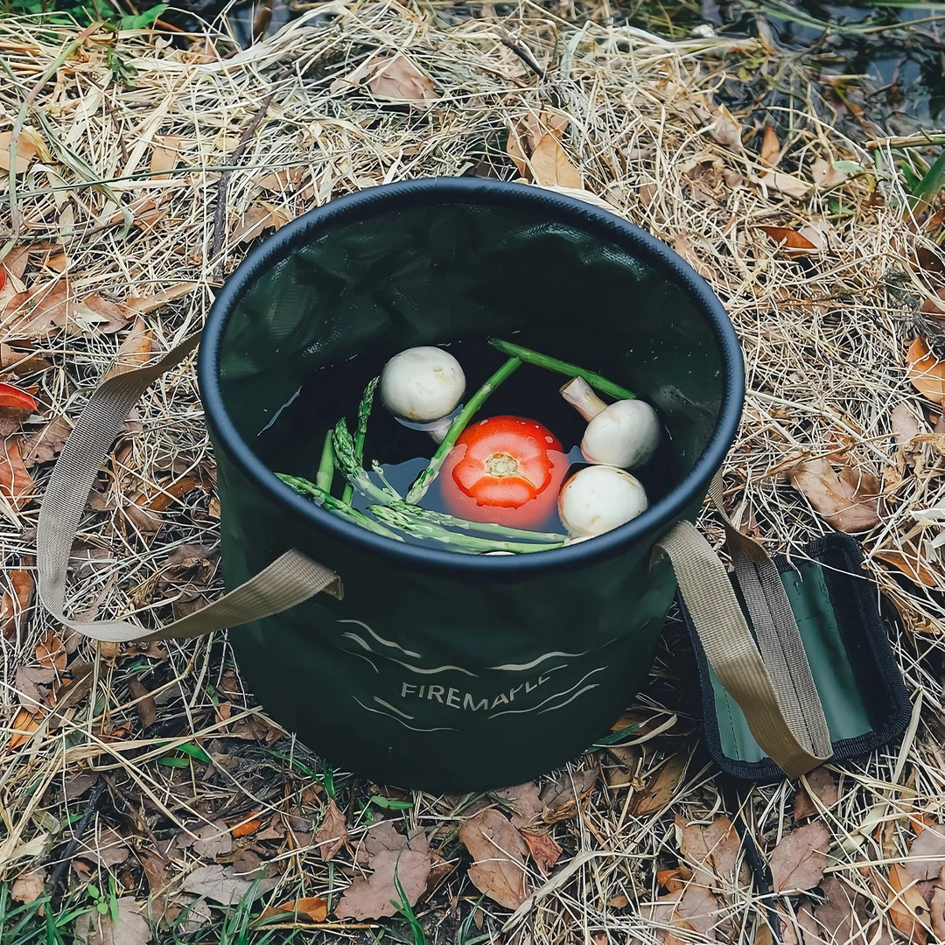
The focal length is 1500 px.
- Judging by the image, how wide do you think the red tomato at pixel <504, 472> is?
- 2.9 inches.
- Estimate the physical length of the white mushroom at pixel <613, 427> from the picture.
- 2.5 inches.
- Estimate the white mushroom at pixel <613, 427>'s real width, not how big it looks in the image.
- 1.7 inches.
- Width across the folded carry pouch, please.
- 4.6 inches.
